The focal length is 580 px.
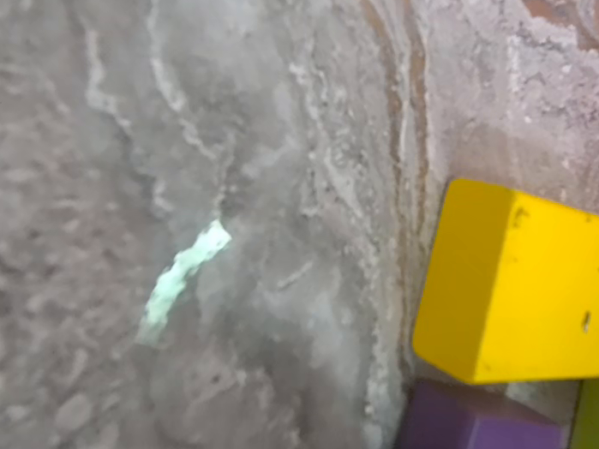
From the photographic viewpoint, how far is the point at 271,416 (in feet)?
0.29

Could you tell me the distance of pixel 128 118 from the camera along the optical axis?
0.07 metres

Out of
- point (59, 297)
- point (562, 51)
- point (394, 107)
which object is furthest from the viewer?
point (562, 51)

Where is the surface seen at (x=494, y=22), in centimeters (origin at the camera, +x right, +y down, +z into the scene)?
(3.6, -3.5, 9.9)

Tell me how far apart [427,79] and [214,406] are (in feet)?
0.19

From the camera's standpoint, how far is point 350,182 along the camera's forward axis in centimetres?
8.9

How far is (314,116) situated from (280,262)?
0.02 m

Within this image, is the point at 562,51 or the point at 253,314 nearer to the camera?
the point at 253,314

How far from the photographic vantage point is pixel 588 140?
0.12 metres

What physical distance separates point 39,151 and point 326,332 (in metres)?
0.05

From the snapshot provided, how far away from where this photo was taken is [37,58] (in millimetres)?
64

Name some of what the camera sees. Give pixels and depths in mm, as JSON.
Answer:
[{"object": "long yellow block", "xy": [566, 283], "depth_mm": 100}]

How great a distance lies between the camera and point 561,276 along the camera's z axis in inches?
3.88

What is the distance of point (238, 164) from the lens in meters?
0.08

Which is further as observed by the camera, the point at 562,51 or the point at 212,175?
the point at 562,51

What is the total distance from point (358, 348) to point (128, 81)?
5.3 centimetres

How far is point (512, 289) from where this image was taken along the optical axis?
0.09 meters

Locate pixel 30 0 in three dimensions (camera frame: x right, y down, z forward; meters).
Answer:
(-0.028, -0.022, 0.063)
